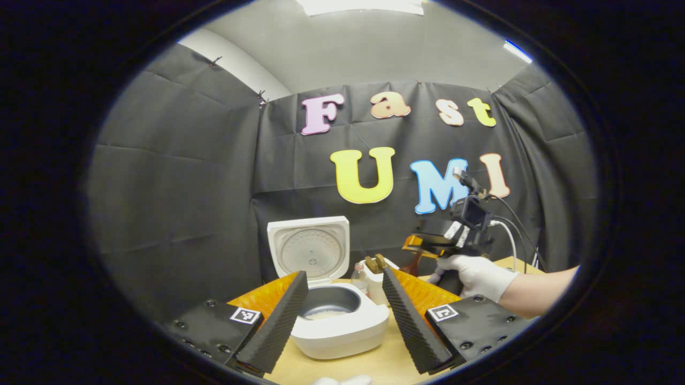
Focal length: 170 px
Depth of the point at (271, 189) from the viewer? I need it in inches. Roughly is fine. Just the number.
39
What is the depth value of the white toaster located at (378, 281)? I need it in inches. Roughly is fine. Just the number.
21
Is the point at (367, 240) farther from the camera than the grey inner pot located at (329, 301), or is it the other way around?
point at (367, 240)
From the camera's point of view, is the point at (363, 84) more than 61 inches away? Reply YES or NO.
NO
Depth reading at the point at (273, 79)? I need it in inches. Roughly is fine. Just the number.
76
Kindly provide the distance between the point at (271, 189) and the grey inner pot located at (329, 301). I need it in inches. Roughly is fine. Just the number.
31
What depth does the camera see the point at (382, 76) at? I need it in inches. Roughly is fine. Just the number.
77
Tell me the distance from the camera to the point at (295, 171). I need it in inches. Roughly is fine. Just the number.
39
